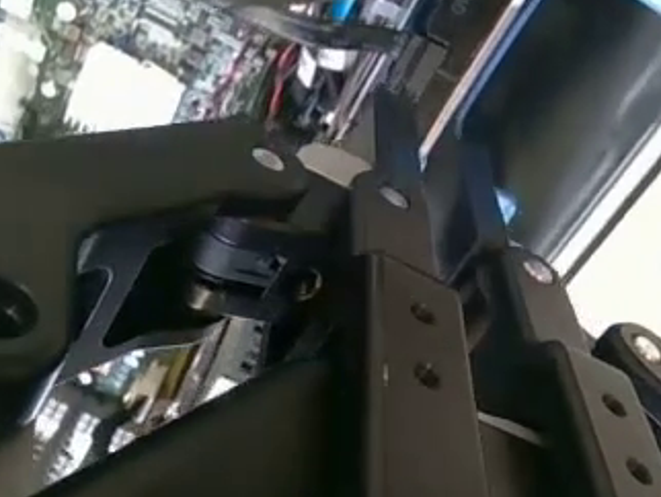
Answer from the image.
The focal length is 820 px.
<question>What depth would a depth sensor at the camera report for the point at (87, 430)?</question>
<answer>48.2 centimeters</answer>
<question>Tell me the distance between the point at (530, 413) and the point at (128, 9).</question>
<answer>30.5 centimeters</answer>
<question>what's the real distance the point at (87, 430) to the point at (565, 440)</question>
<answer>43.3 centimeters</answer>
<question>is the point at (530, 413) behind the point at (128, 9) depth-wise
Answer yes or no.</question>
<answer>no</answer>
